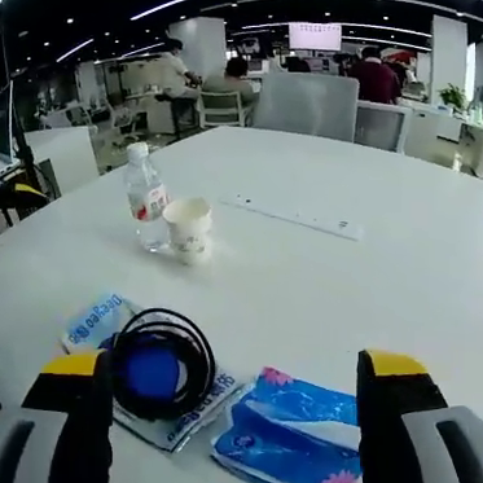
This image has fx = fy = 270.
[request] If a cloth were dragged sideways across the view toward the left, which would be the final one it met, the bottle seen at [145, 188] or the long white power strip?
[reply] The bottle.
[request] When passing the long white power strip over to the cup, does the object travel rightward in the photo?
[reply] No.
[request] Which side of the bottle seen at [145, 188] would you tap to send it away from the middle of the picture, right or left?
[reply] Right.
